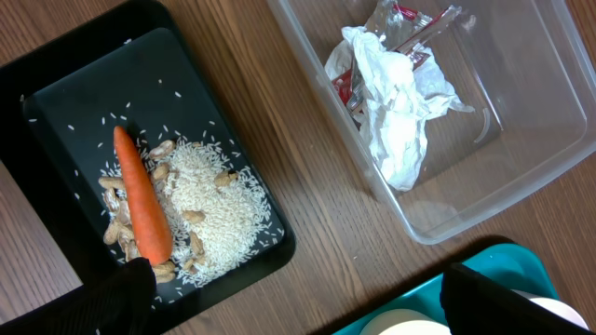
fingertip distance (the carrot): 0.231 metres
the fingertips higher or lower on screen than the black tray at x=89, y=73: lower
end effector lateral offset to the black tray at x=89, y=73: left 0.203 metres
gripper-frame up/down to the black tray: up 0.027 metres
